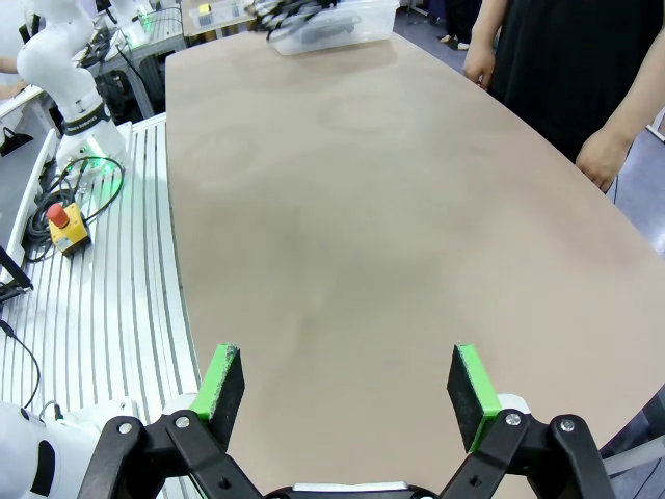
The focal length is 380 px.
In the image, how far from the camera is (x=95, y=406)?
1.459 feet

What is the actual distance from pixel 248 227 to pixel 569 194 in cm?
45.2

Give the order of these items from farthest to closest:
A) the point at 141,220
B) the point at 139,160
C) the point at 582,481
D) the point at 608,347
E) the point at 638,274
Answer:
1. the point at 139,160
2. the point at 141,220
3. the point at 638,274
4. the point at 608,347
5. the point at 582,481

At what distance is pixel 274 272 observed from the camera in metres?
0.412

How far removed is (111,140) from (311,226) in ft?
2.307

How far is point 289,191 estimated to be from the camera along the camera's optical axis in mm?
490

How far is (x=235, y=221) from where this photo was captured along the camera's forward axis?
46.4 cm

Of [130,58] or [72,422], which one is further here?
[130,58]

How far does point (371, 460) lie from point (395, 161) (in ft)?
1.282

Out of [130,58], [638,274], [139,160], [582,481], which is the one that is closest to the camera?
[582,481]

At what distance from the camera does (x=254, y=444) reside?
298 millimetres

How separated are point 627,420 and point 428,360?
0.231 m

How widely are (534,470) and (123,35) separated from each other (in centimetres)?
229.2

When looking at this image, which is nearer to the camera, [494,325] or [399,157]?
[494,325]

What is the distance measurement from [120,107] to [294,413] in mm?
2681

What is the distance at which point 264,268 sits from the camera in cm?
41.7

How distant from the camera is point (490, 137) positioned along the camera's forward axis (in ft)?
1.798

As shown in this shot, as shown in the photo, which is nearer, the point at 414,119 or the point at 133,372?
the point at 133,372

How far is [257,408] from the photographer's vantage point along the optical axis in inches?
12.56

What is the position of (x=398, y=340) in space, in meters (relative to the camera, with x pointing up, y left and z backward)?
(-0.080, -0.062, -0.353)

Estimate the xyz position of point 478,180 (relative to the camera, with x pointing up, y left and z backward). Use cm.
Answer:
(10.7, -20.0, -48.6)

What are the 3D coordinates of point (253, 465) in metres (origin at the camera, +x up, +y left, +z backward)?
(-0.180, 0.070, -0.287)

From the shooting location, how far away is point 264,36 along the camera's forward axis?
0.902 meters
